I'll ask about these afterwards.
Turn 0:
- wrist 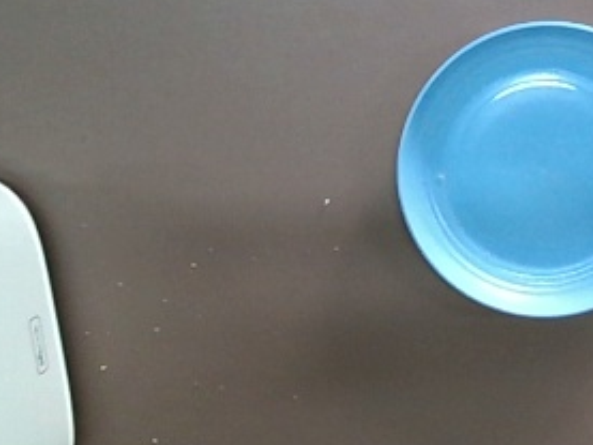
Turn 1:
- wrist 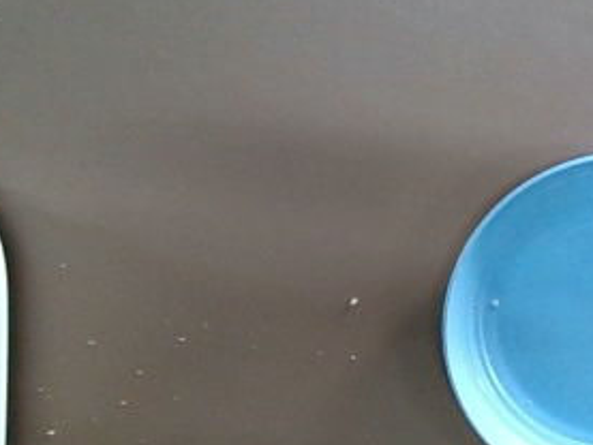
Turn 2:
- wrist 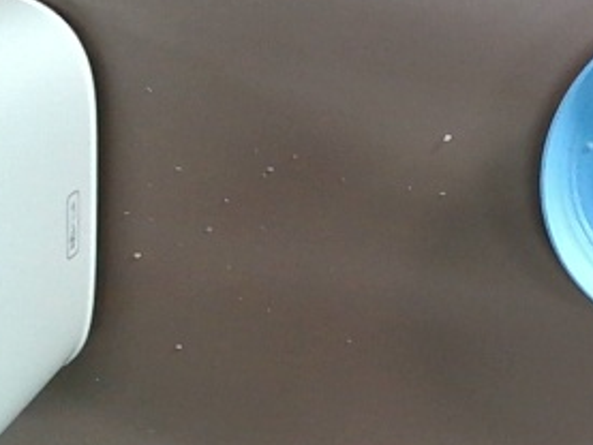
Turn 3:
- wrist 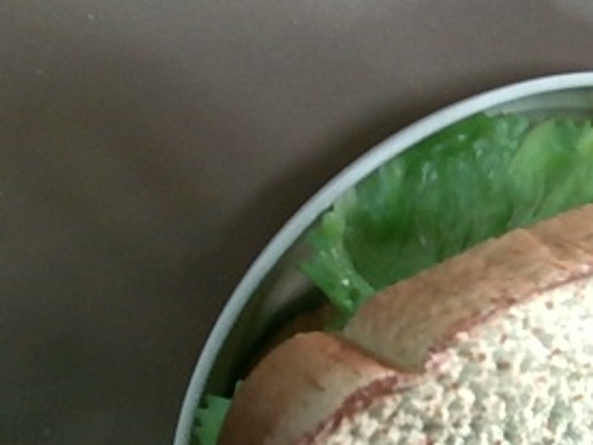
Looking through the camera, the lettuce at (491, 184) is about 189 mm away.
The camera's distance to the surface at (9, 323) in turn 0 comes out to 553 mm.
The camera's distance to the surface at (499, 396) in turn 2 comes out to 517 mm.
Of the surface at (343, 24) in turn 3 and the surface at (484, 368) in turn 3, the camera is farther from the surface at (343, 24) in turn 3.
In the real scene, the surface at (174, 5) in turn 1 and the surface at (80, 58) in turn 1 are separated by 61 mm, point to point.
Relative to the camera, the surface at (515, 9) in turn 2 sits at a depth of 427 mm.
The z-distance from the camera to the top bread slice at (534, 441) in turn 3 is 161 mm.
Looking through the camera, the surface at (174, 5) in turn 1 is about 467 mm away.
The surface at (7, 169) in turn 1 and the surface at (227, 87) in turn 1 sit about 136 mm from each other.
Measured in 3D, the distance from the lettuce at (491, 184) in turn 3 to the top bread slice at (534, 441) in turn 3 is 59 mm.
